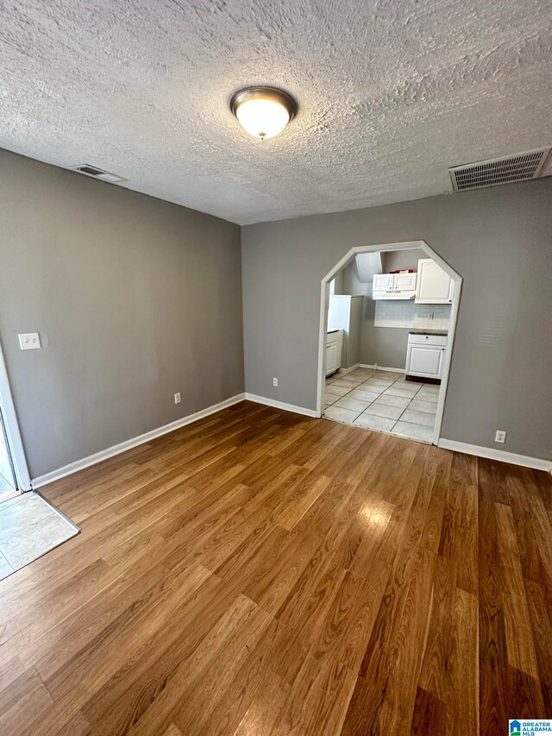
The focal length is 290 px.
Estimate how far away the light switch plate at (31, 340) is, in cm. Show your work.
Endpoints: (18, 341), (40, 341)
Physical size ≈ 16.9 cm
Apparent size = 40 - 18 = 22 px
Distance from the camera = focal length · physical size / apparent size = 290 · 16.9 / 22 = 222.8 cm
